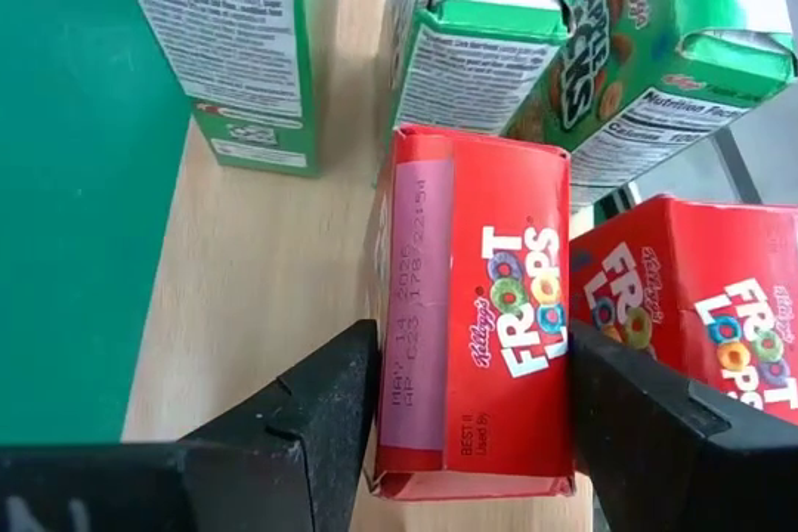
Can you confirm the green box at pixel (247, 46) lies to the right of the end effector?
no
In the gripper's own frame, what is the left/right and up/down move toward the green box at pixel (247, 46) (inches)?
left: 2.3 in, up: 2.6 in
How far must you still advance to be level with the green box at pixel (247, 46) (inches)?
1.6 in
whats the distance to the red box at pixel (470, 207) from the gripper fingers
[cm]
3.3 cm
